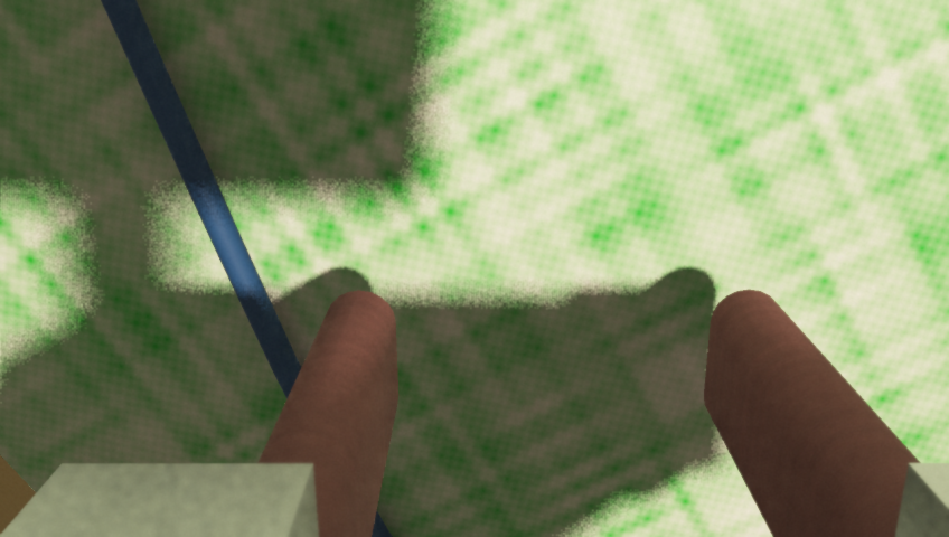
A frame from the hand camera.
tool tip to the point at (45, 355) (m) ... 0.089
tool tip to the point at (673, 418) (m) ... 0.037
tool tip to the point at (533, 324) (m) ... 0.019
